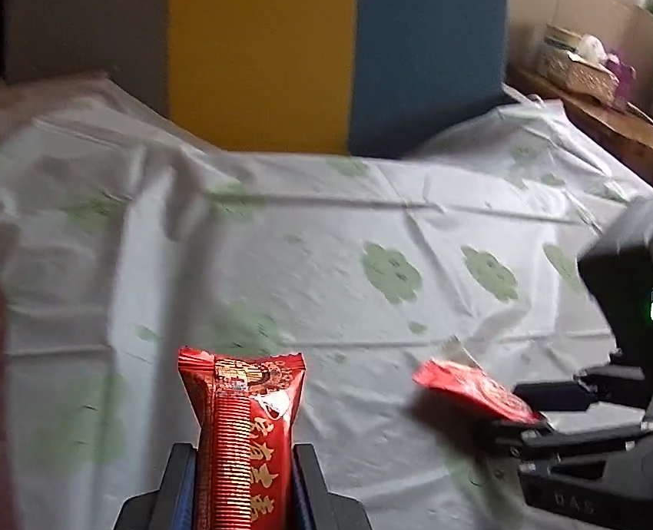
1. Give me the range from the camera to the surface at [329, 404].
Roughly 0.242 m
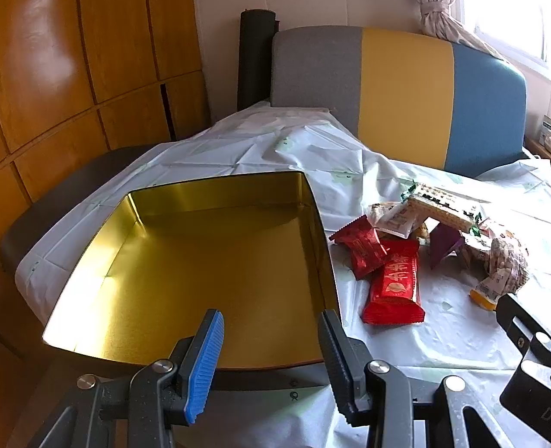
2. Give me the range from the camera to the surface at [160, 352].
Roughly 0.213 m
